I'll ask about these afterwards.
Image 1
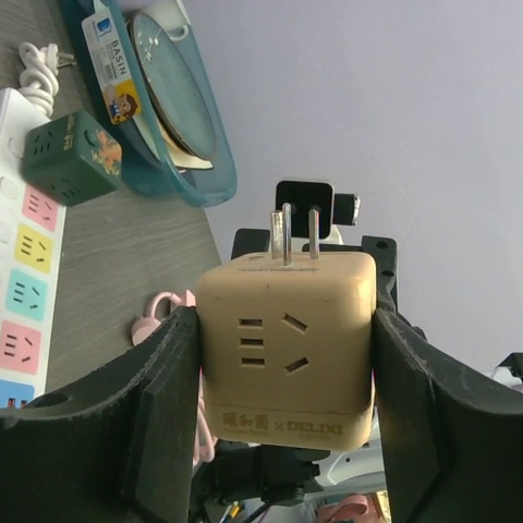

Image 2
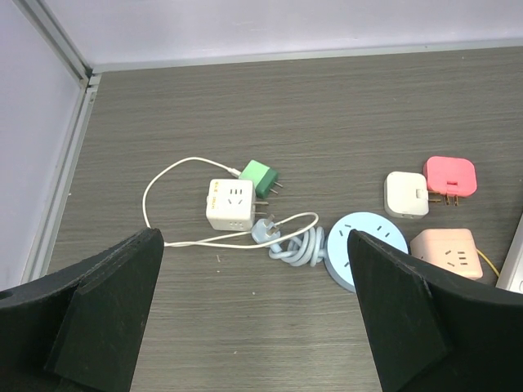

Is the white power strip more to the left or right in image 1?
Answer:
left
